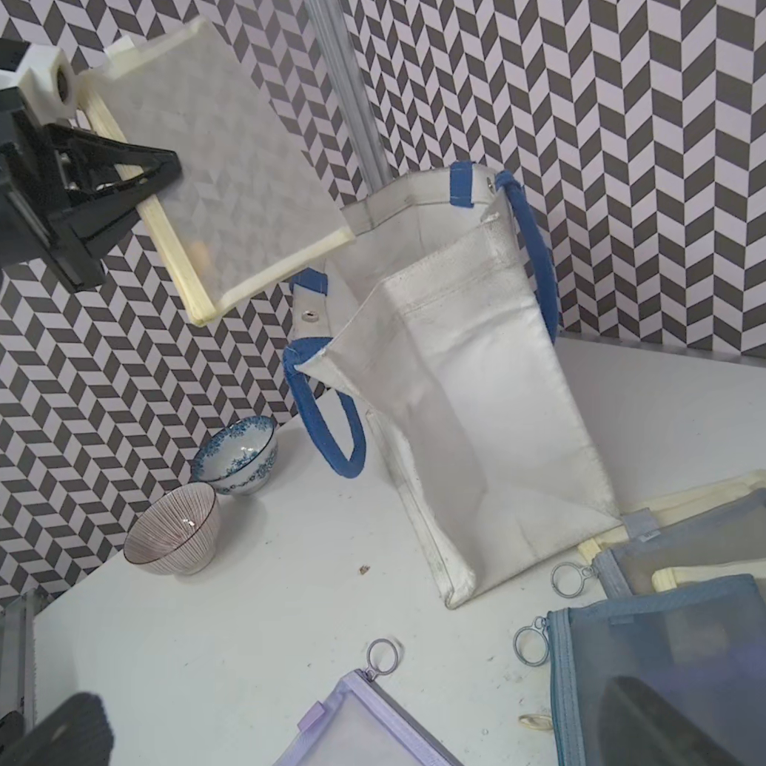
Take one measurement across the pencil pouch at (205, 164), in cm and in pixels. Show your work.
Actual size ≈ 18.0 cm
Edges: (131, 39), (276, 282)
Size in the image = √((276 − 131)² + (282 − 39)²) = 283 px
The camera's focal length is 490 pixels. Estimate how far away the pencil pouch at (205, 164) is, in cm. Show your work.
Distance = focal length × actual size ÷ size in the image = 490 × 18.0 ÷ 283 = 31.2 cm
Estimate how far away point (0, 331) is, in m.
0.555
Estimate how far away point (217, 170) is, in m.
0.322
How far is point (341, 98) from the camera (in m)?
0.687
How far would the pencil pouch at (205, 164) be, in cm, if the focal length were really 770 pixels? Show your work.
Distance = focal length × actual size ÷ size in the image = 770 × 18.0 ÷ 283 = 49.0 cm
